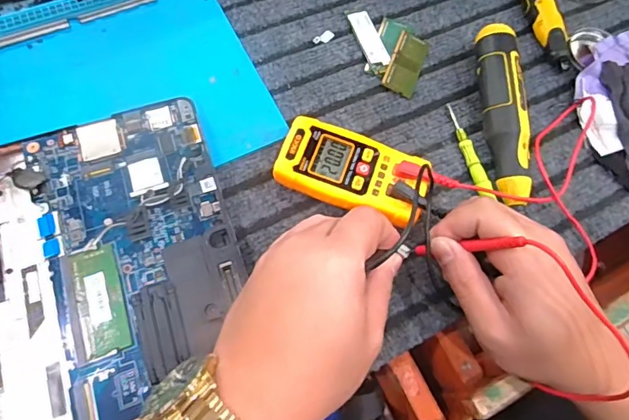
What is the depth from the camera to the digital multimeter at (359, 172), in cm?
37.3
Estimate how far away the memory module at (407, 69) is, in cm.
43.9
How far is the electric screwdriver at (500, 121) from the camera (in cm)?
40.5
